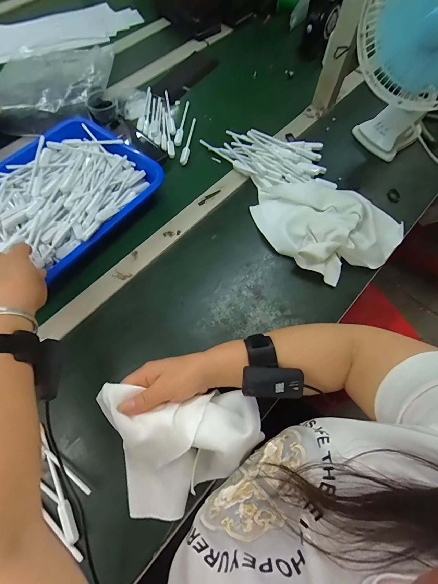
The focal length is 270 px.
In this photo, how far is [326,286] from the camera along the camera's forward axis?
1.464 ft

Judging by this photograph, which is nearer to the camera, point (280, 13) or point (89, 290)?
point (89, 290)

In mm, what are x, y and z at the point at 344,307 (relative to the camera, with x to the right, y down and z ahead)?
(208, 26, 446)

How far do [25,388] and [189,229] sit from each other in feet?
1.113

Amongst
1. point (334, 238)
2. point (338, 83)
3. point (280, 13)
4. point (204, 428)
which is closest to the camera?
point (204, 428)

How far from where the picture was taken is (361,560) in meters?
0.177

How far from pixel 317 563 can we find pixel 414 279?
1482 mm

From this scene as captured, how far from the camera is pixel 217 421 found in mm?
312

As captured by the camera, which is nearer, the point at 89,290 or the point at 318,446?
the point at 318,446

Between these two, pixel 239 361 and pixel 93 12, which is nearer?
pixel 239 361

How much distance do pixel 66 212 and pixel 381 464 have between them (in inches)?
21.29

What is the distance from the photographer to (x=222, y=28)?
0.767 meters

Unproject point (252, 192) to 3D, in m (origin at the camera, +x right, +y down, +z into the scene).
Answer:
(0.065, -0.195, 0.529)

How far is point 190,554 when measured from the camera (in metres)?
0.231

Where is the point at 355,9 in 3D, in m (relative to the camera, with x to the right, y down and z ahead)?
(0.241, -0.499, 0.480)

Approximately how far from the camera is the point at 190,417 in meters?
0.309

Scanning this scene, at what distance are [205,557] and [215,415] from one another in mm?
121

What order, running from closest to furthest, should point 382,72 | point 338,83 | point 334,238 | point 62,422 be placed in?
point 62,422
point 334,238
point 382,72
point 338,83

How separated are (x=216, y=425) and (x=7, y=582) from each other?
0.637 feet

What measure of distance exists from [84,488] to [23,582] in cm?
16.0

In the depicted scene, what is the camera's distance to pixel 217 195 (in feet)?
1.728

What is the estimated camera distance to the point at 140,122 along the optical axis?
60.2 centimetres

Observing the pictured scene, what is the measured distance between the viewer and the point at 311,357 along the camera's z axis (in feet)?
1.080
